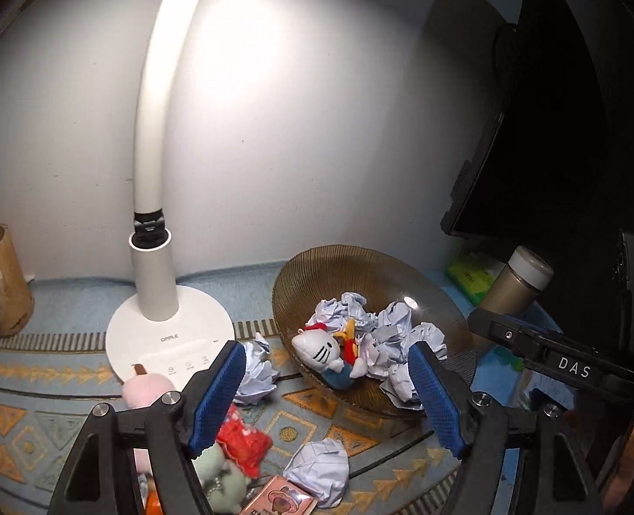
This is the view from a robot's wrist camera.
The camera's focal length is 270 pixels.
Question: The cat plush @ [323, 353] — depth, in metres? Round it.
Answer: 0.26m from the camera.

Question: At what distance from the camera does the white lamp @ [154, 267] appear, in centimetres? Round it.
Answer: The depth is 23cm.

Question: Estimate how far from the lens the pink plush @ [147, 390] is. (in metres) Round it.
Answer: Depth: 0.17m.

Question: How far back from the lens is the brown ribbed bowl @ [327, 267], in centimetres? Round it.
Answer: It's 40cm away.

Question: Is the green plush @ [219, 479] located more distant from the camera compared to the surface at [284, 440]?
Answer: No

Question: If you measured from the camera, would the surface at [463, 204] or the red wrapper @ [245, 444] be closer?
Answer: The red wrapper @ [245, 444] is closest.

